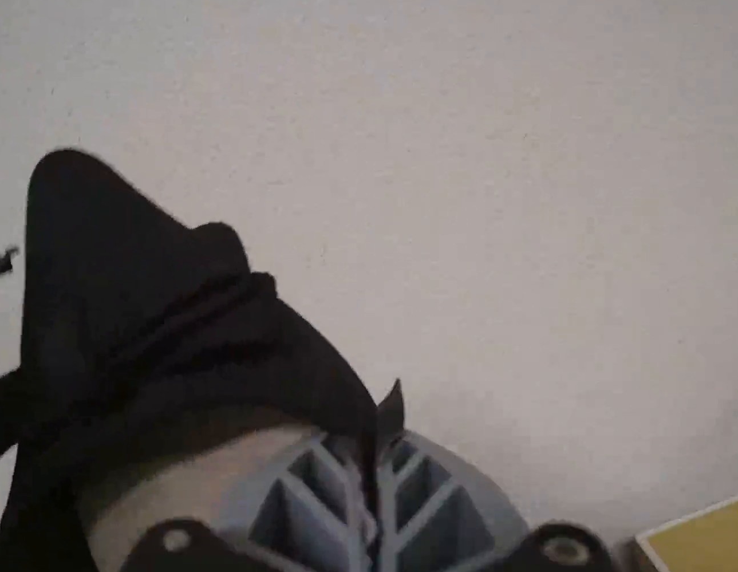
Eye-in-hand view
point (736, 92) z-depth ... 12.5 inches.
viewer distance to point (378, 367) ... 14.4 inches.
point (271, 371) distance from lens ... 4.7 inches.
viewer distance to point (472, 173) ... 13.0 inches.
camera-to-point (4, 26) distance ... 11.9 inches.
